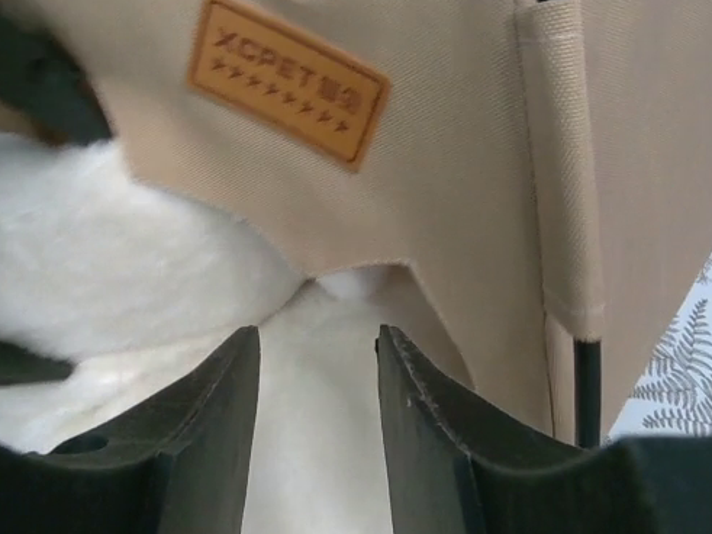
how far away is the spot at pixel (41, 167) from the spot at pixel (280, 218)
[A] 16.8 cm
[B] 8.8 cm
B
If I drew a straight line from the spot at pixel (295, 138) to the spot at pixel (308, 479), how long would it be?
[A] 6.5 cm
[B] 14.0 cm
B
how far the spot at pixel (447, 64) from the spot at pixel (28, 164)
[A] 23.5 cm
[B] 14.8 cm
B
